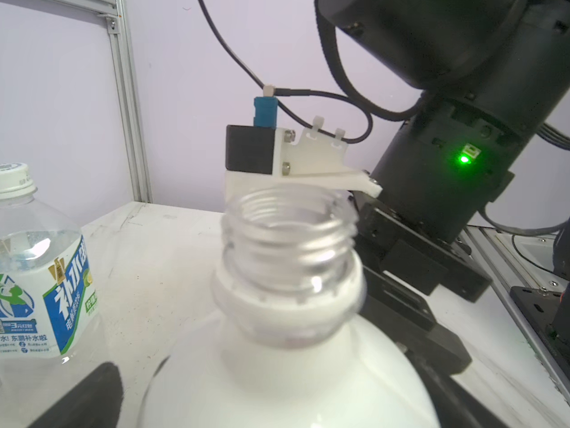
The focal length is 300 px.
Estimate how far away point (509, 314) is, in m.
0.39
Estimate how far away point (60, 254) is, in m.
0.22
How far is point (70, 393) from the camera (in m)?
0.08
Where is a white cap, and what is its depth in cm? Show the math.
Position in the image: (2, 176)
Opposite edges: (1, 164), (8, 199)
Apparent span = √((8 - 1)² + (199 - 164)²) = 36 px
True span ≈ 2.3 cm
Distance = focal length × true span / apparent span = 300 × 2.3 / 36 = 19.2 cm
